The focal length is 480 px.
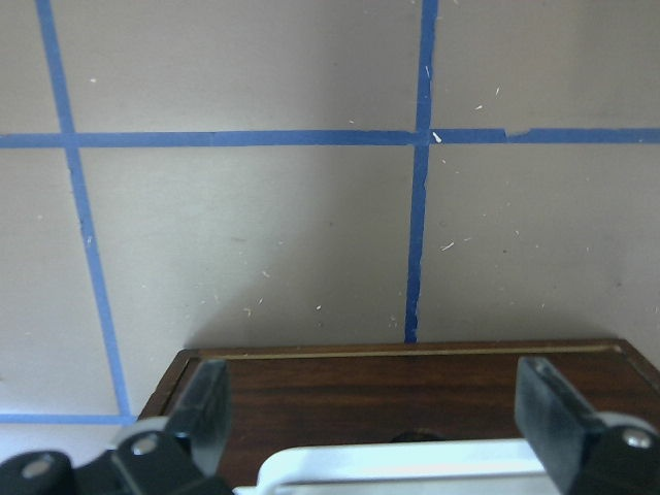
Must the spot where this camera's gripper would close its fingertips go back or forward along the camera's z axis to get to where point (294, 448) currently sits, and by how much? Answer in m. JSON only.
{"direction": "forward", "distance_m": 0.122}

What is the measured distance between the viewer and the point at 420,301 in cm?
36.6

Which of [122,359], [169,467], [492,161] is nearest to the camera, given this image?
[169,467]

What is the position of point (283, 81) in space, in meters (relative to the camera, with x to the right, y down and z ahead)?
(-0.036, -0.106, 0.312)

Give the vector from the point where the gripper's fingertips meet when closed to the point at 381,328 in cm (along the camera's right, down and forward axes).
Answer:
(2.2, 2.5, 21.6)

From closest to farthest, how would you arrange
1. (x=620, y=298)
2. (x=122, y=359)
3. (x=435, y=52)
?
(x=435, y=52)
(x=620, y=298)
(x=122, y=359)

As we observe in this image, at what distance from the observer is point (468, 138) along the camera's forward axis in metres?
0.322

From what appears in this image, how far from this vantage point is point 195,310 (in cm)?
37.4

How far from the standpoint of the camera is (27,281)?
36.9 centimetres

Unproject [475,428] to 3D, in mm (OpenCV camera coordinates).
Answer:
(85, 113, 298)

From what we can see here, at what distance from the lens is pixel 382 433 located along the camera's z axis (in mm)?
294

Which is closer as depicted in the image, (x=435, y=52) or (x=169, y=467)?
(x=169, y=467)

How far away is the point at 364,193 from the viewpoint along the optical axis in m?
0.337

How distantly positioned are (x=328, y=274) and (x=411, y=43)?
168mm

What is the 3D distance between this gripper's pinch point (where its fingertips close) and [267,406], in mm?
180

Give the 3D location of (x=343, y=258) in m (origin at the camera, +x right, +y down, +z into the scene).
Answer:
(0.004, 0.009, 0.355)

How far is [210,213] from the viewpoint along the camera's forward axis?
34.6 cm

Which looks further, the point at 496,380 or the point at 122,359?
the point at 122,359

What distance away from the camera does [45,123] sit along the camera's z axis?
1.070ft

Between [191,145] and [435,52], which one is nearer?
[435,52]

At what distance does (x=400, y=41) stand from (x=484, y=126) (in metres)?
0.077

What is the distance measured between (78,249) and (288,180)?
6.56 inches

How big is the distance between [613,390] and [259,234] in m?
0.265

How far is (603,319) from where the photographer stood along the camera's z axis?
1.207ft

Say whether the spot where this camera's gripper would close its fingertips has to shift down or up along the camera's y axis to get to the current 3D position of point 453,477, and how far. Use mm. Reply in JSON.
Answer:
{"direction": "down", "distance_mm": 64}

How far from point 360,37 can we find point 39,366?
14.17 inches

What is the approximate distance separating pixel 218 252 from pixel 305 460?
182 mm
